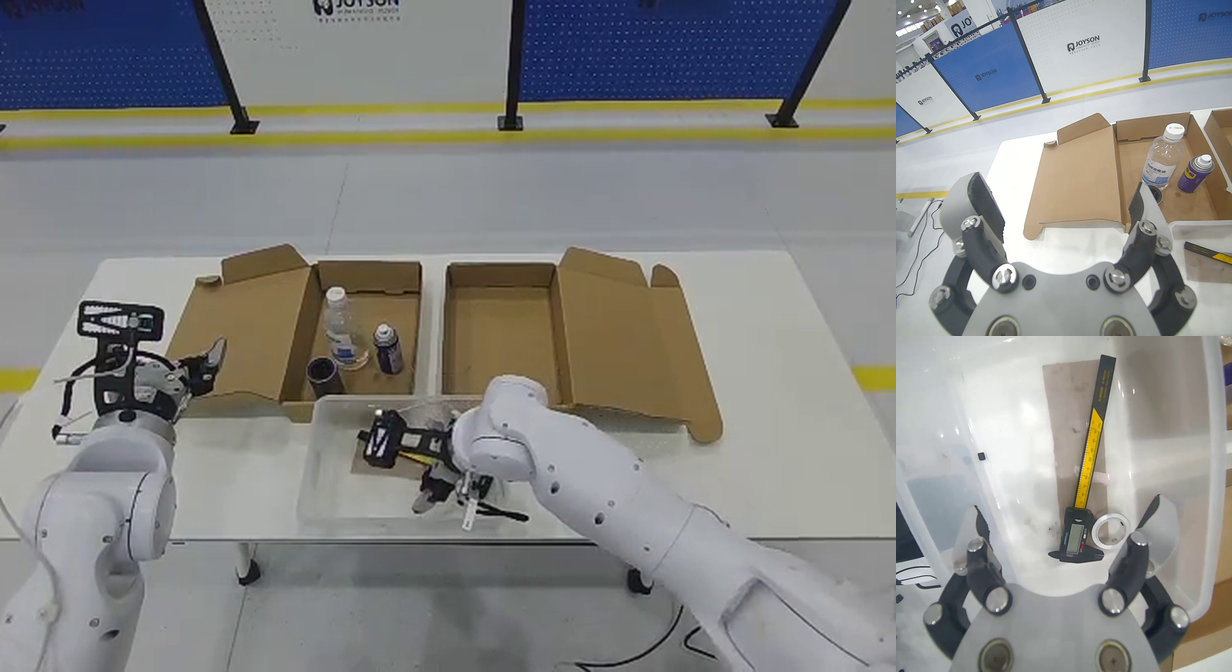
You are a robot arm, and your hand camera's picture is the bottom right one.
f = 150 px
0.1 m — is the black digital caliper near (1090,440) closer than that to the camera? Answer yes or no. no
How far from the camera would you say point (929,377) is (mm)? 135 mm
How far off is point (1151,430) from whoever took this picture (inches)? 5.5 in
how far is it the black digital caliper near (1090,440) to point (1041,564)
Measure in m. 0.172 m
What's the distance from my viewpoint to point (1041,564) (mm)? 214 mm
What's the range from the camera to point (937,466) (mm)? 163 mm
